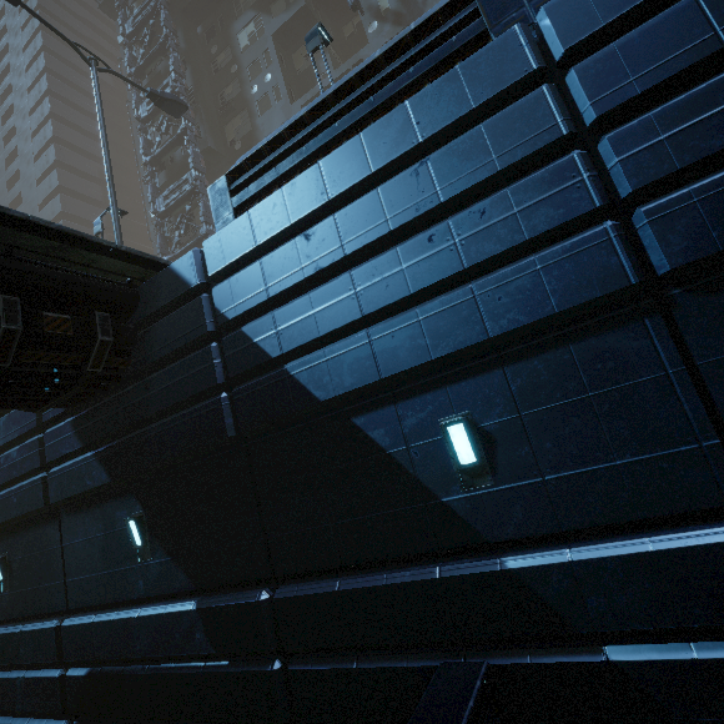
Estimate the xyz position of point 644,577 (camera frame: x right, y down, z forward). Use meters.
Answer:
(2.73, 2.08, 3.77)

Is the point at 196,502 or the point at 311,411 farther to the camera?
the point at 196,502

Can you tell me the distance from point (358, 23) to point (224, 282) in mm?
32821

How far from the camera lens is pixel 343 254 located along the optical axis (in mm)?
5769

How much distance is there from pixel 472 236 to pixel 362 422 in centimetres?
285

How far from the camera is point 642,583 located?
12.4 ft

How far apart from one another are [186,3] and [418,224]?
37.1 m

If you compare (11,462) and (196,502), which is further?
(11,462)

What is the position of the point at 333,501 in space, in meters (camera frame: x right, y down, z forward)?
(-0.40, 2.01, 5.78)

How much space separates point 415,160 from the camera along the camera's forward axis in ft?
18.0

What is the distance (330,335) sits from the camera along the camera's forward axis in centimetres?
582

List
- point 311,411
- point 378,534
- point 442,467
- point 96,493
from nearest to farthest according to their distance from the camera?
1. point 442,467
2. point 378,534
3. point 311,411
4. point 96,493

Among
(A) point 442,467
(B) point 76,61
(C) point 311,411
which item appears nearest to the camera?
(A) point 442,467

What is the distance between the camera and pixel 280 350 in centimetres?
621

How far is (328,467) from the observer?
19.2 feet

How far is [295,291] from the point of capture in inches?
246

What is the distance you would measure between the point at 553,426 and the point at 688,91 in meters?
3.66

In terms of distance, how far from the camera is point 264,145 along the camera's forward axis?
24.0 ft

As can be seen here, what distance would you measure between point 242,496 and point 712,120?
7587 millimetres

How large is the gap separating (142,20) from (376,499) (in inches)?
1600

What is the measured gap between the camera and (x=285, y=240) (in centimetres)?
653

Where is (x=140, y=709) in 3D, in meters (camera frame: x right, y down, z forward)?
(-3.90, 6.12, 7.13)
